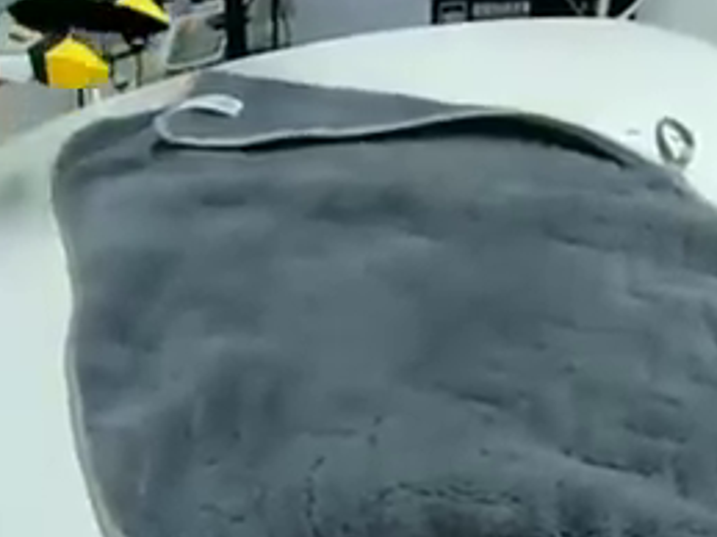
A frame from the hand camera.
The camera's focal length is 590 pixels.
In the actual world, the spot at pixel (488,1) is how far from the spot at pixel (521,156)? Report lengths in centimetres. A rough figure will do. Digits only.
215

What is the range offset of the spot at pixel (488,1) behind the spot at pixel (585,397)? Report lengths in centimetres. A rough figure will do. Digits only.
202

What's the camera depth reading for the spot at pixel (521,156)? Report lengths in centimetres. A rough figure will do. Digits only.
34

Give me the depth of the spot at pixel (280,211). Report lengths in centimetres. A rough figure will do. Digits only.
30

